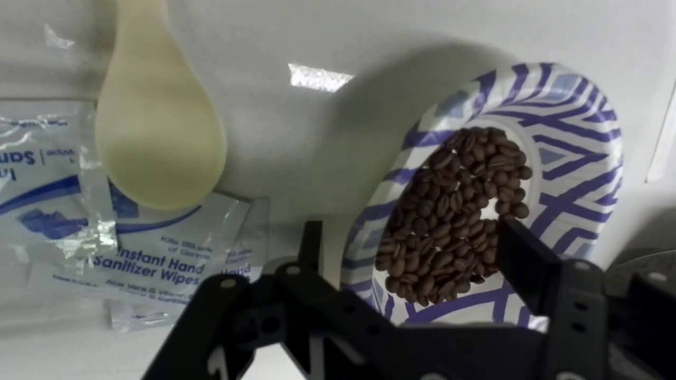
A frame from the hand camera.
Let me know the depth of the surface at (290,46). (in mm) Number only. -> 132
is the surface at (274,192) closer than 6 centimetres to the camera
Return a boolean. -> False
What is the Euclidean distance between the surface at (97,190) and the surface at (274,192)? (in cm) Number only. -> 5.8
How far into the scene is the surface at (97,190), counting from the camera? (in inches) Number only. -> 4.8
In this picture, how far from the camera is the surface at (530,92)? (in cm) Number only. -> 13.9
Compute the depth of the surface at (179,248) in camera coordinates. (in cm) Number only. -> 13.9
